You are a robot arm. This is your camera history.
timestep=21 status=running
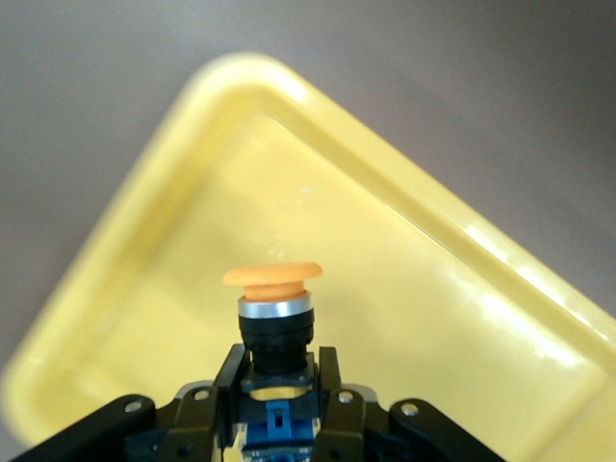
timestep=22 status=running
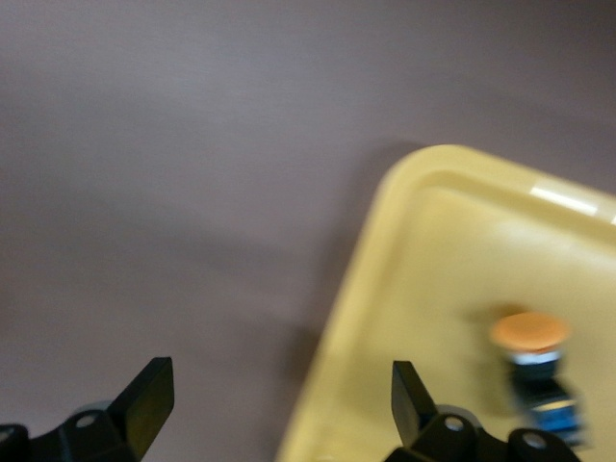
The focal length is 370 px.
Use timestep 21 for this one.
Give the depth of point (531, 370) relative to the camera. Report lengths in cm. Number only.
23.6
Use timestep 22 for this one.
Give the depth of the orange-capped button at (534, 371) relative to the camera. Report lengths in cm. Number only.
21.8
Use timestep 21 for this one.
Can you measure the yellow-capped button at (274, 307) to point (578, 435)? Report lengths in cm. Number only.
23.7
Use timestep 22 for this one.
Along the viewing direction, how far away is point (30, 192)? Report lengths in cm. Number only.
26.7
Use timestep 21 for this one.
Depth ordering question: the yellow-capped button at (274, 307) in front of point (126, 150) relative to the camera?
Yes
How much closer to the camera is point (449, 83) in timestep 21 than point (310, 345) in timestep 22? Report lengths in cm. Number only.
5.3
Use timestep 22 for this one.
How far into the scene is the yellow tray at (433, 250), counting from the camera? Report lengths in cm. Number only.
24.3
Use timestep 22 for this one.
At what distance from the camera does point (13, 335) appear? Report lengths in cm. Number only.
28.8
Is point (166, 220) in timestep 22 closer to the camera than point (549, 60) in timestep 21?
No
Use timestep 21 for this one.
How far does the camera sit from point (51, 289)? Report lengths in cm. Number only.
23.4
